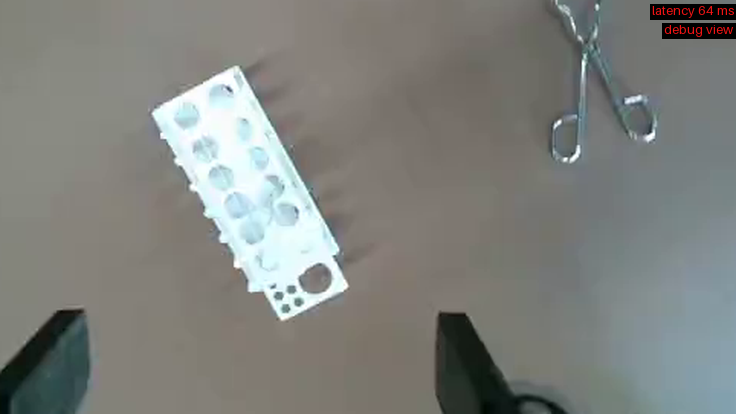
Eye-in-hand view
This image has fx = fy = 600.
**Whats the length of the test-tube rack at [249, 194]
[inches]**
8.6 inches.

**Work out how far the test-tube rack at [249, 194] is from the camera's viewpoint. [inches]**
20.6 inches.

